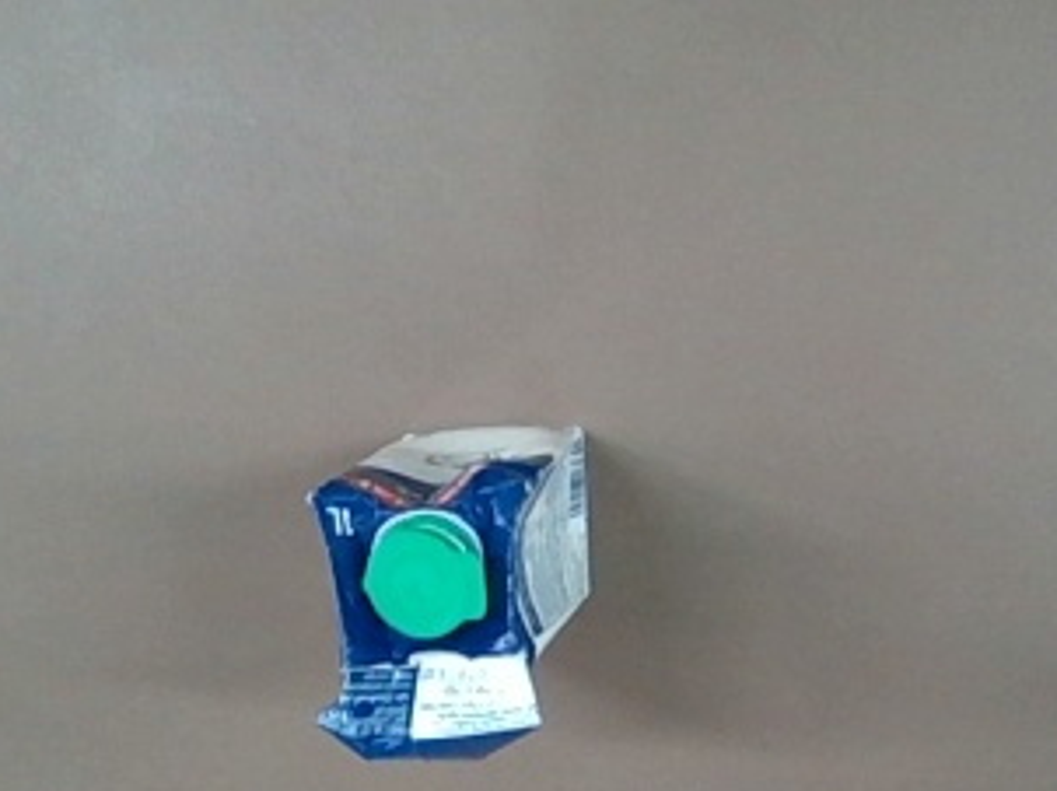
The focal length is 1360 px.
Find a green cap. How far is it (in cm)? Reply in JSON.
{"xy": [425, 579], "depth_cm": 36.2}
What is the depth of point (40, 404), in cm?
56.3
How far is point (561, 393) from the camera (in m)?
0.552
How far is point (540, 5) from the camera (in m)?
0.529
